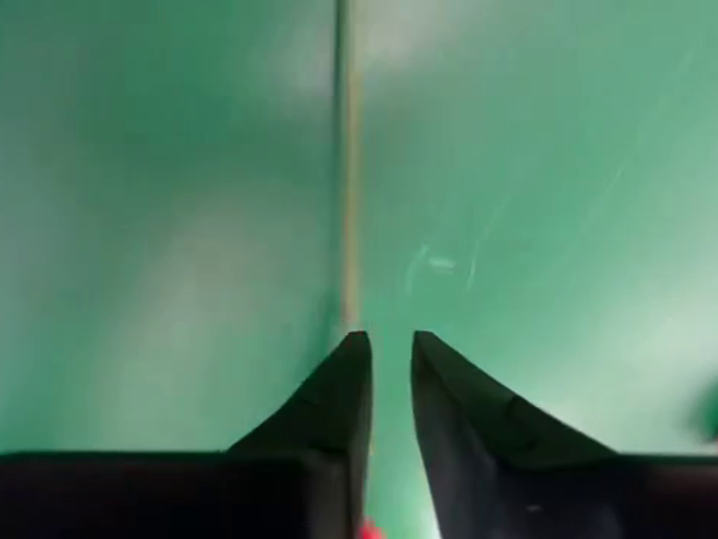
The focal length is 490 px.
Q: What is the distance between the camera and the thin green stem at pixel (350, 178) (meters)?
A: 0.149 meters
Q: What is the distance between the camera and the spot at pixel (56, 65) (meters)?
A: 0.117 meters
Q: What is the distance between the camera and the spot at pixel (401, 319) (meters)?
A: 0.177 meters
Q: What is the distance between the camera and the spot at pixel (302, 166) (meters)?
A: 0.144 meters
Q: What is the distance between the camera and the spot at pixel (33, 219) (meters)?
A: 0.131 meters
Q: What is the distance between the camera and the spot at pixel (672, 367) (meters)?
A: 0.229 meters
